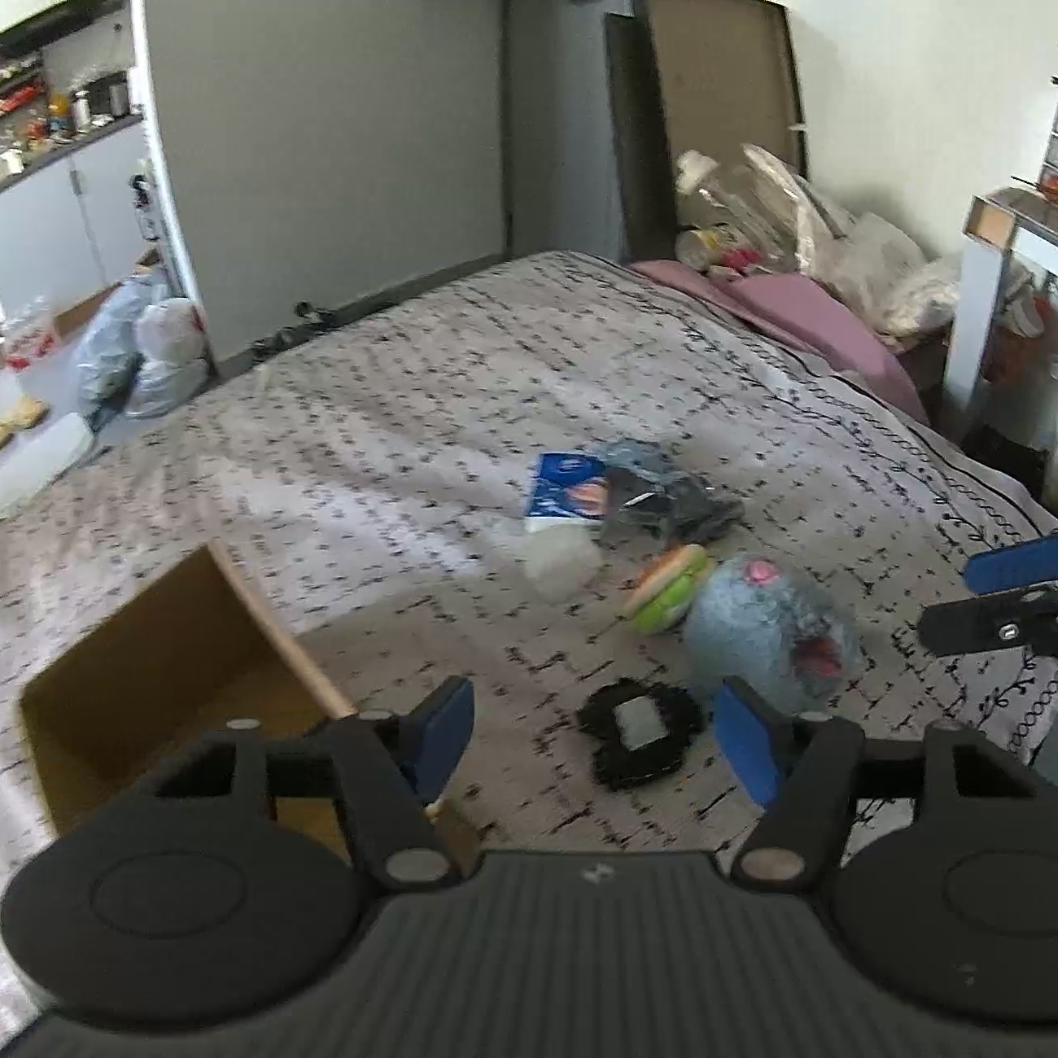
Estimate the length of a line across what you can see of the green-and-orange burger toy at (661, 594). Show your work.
Real size ≈ 5.7 cm
Opposite edges: (637, 632), (696, 544)
Apparent size = √((696 − 637)² + (632 − 544)²) = 106 px
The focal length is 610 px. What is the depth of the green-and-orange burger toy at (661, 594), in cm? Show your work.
Distance from the camera = focal length × real size / apparent size = 610 × 5.7 / 106 = 32.8 cm
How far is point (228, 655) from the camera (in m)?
0.304
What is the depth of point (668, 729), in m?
0.299
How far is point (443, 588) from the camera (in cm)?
37.0
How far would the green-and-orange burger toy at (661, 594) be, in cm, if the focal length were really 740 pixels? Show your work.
Distance from the camera = focal length × real size / apparent size = 740 × 5.7 / 106 = 39.8 cm
